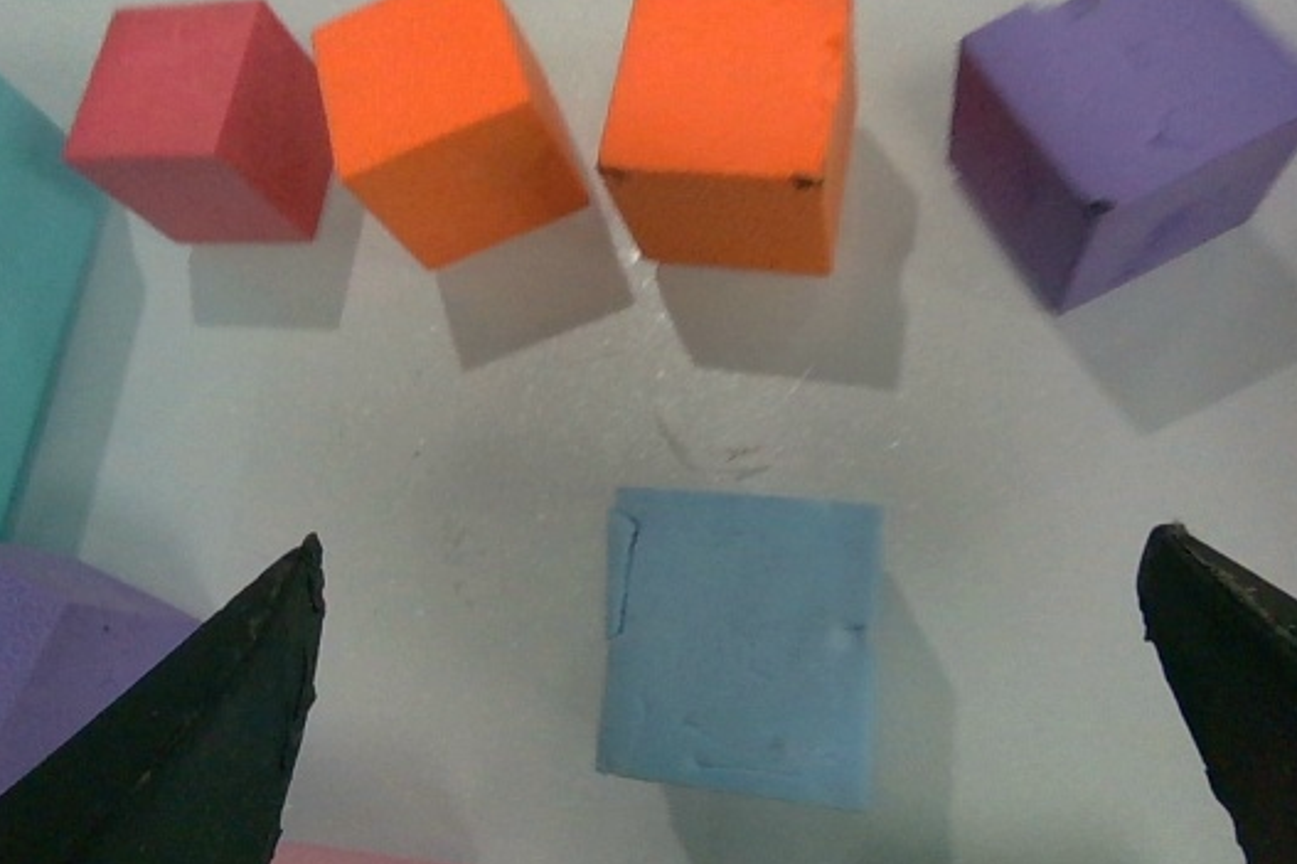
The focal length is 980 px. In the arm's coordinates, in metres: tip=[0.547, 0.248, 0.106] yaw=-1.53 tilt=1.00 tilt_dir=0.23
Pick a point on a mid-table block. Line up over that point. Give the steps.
Mid-table block: at (744, 646)
Going straight down, the gripper lands at: (800, 681)
Error right in the picture ≈ -0.011 m
Error up in the picture ≈ 0.007 m
Picture right, in the arm's axes = (cos(yaw), sin(yaw)) = (cos(-1.53), sin(-1.53)) = (0.041, -0.999)
Picture up, in the arm's axes = (-sin(yaw), cos(yaw)) = (0.999, 0.041)
Move = error right × picture right + error up × picture up = -0.011 × (0.041, -0.999) + 0.007 × (0.999, 0.041) = (0.007, 0.011) m
Target = tip + move = (0.547, 0.248) + (0.007, 0.011) = (0.554, 0.259) m
Distance to move = √(0.007² + 0.011²) = 0.013 m
Already lined up (within 0.02 m)? 0.013 < 0.02, so yes
